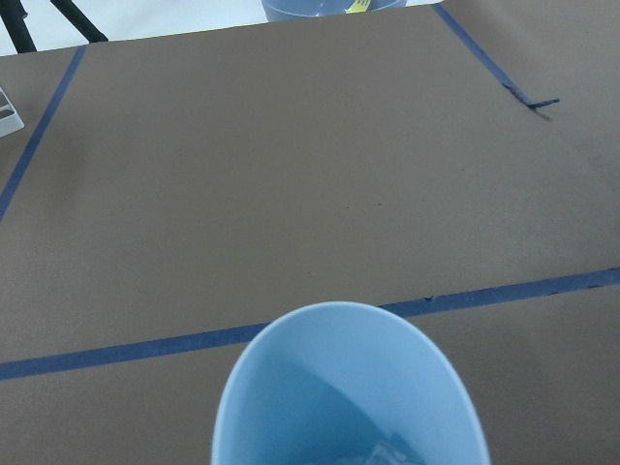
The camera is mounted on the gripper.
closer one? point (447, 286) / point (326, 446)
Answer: point (326, 446)
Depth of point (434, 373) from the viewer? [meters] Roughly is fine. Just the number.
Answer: 0.13
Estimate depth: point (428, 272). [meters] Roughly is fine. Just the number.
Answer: 0.25
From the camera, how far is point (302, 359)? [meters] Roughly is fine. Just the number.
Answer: 0.15
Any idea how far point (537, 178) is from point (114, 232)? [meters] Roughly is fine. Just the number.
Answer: 0.28
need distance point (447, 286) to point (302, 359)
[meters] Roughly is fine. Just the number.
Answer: 0.13
